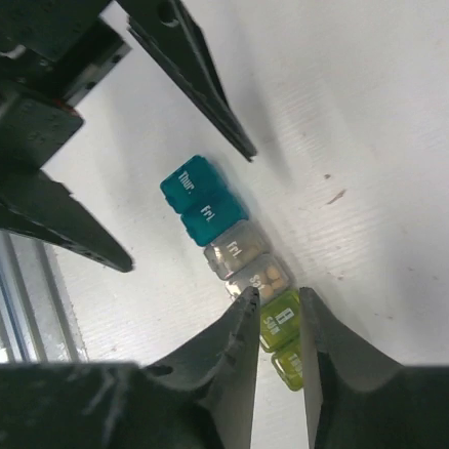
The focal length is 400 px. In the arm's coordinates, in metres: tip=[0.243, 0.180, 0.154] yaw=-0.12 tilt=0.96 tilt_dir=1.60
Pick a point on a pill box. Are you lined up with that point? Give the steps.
Pill box: pixel (264, 274)
Spot straight below the gripper: (322, 285)
Offset right in the image ≈ -0.036 m
Offset up in the image ≈ 0.008 m
Image right, in the arm's axes = (cos(yaw), sin(yaw)) = (cos(-0.12), sin(-0.12)) = (0.993, -0.120)
Image up, in the arm's axes = (-sin(yaw), cos(yaw)) = (0.120, 0.993)
Move = offset right · image right + offset up · image up = -0.036 · (0.993, -0.120) + 0.008 · (0.120, 0.993) = (-0.035, 0.012) m
Target = tip + move = (0.243, 0.180) + (-0.035, 0.012) = (0.208, 0.192) m
Length of the move = √((-0.035)² + 0.012²) = 0.037 m
Lined up (within 0.02 m)? 0.037 ≥ 0.02, so no
